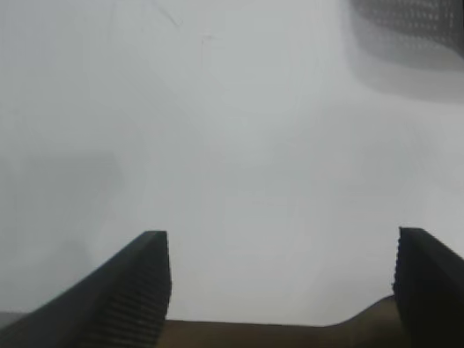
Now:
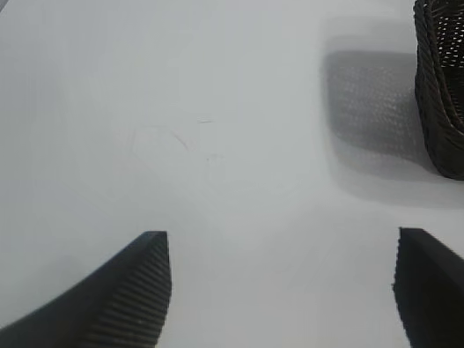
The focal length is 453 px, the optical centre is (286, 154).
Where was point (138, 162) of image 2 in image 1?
[120, 44]
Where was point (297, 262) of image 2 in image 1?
[306, 168]
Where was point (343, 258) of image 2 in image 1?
[358, 163]
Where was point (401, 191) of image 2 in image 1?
[429, 84]
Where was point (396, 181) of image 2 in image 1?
[425, 71]
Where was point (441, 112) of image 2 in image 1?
out of view
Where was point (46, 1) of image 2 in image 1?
out of view
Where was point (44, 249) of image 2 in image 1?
[22, 150]
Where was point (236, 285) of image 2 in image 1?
[239, 192]
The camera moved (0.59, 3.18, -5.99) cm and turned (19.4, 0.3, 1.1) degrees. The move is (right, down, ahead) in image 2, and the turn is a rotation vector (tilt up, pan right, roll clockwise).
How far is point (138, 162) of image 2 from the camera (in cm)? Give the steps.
Same point in image 1: (120, 44)
Lens distortion: small
Corrected for the turn = (120, 44) rotated by (-19.4, -0.3, -1.1) degrees = (120, 203)
Parallax in y = 203 − 162 = 41 px
Pixels from centre = 203 − 154 = 49 px
Depth = (focal length × move down − pixels from centre × move ahead) ÷ parallax = (453 × 3.18 − 49 × (-5.99)) ÷ 41 = (1440.54 − (-293.51)) ÷ 41 = 1734.05 ÷ 41 = 42.3 cm
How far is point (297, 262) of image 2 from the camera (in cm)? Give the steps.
Same point in image 1: (306, 168)
Lens distortion: small
Corrected for the turn = (306, 168) rotated by (-19.4, -0.3, -1.1) degrees = (307, 329)
Parallax in y = 329 − 262 = 67 px
Pixels from centre = 329 − 154 = 175 px
Depth = (focal length × move down − pixels from centre × move ahead) ÷ parallax = (453 × 3.18 − 175 × (-5.99)) ÷ 67 = (1440.54 − (-1048.25)) ÷ 67 = 2488.79 ÷ 67 = 37.1 cm
